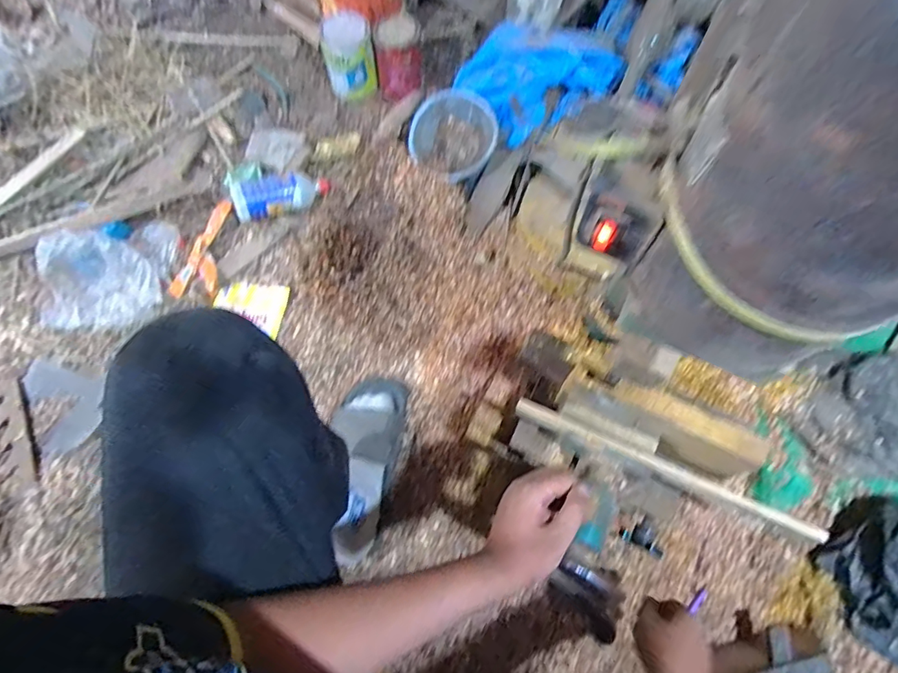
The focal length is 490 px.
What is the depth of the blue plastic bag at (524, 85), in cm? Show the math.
Edge pixels: (503, 143), (611, 46)
Actual size ≈ 28.3 cm
Apparent size = √((611 - 503)² + (143 - 46)²) = 145 px
Depth = focal length · actual size / apparent size = 490 · 28.3 / 145 = 95.6 cm
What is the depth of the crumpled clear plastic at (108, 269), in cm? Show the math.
Edge pixels: (34, 254), (178, 254)
Actual size ≈ 26.3 cm
Apparent size = 178 - 34 = 144 px
Depth = focal length · actual size / apparent size = 490 · 26.3 / 144 = 89.5 cm
